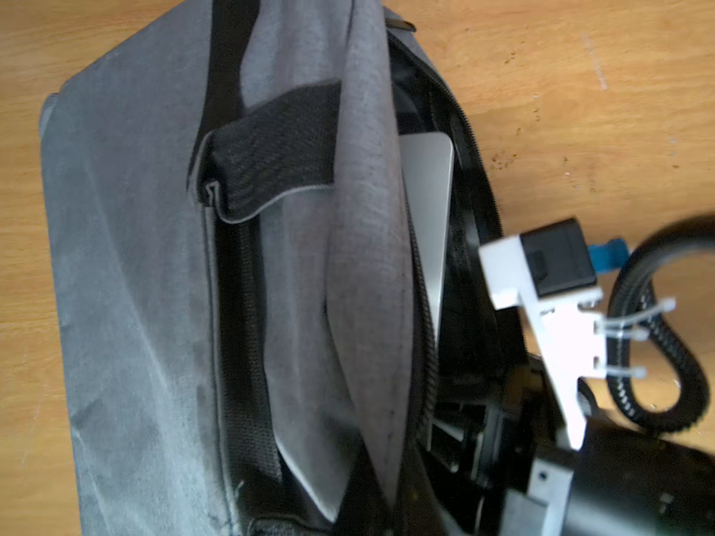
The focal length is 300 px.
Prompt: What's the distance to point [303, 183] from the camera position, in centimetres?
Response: It's 10.2 centimetres away.

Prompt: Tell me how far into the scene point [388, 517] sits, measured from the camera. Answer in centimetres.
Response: The depth is 6.1 centimetres.

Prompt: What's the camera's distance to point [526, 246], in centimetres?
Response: 12.3 centimetres or so.

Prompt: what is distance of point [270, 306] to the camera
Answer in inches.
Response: Somewhere near 4.4 inches.

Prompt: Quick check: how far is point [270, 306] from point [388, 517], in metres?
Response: 0.073 metres

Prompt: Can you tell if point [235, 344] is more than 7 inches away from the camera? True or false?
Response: false

